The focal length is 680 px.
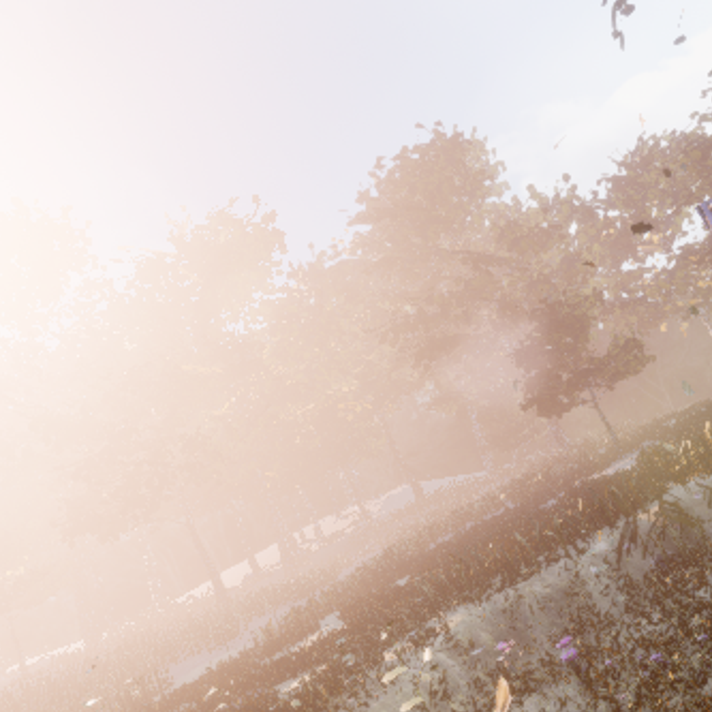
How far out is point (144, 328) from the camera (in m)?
61.4

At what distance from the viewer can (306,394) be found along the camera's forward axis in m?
65.6

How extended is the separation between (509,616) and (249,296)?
55.3 meters

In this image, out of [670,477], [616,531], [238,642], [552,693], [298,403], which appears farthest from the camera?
[298,403]

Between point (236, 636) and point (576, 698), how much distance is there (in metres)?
33.9

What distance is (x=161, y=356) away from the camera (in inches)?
2155

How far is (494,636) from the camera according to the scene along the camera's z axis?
16085 millimetres

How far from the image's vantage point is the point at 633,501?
1948cm

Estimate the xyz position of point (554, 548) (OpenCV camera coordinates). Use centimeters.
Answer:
(509, 491, 1781)

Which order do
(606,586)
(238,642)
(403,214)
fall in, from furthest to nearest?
(403,214) → (238,642) → (606,586)

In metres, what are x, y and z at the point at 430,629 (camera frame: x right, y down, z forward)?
(1.72, 6.32, 16.17)

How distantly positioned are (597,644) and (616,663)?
1.59 m

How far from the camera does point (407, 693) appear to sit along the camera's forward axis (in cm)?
1312

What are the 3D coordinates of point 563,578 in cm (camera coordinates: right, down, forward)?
(487, 520, 1635)

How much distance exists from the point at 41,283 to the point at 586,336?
49229mm

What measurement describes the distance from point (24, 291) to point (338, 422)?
36.1m

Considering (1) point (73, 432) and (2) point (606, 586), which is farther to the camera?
(1) point (73, 432)

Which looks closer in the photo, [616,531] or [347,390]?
[616,531]

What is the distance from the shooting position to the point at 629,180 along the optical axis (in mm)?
54857

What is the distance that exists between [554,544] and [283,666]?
28.4 feet

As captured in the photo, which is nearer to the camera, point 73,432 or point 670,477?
point 670,477

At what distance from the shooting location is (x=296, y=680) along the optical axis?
19263mm

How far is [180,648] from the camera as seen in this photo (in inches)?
1748
